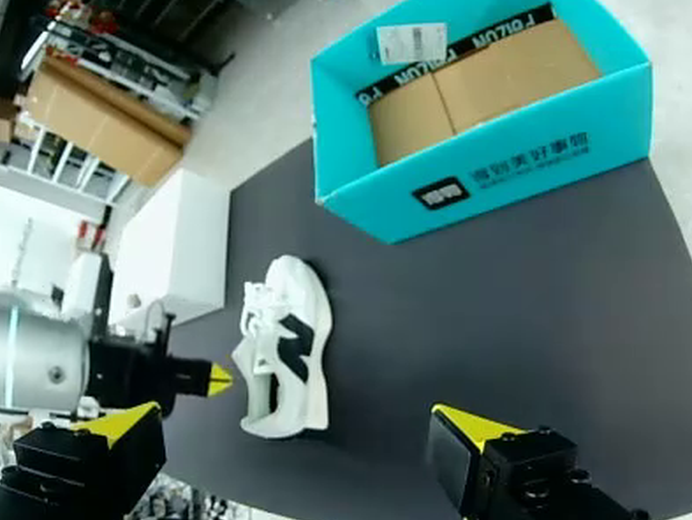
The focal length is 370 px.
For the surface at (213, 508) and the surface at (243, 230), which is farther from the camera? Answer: The surface at (213, 508).
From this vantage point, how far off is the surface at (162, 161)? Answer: 332 cm.
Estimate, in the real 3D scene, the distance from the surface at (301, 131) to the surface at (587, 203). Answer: 194 cm.
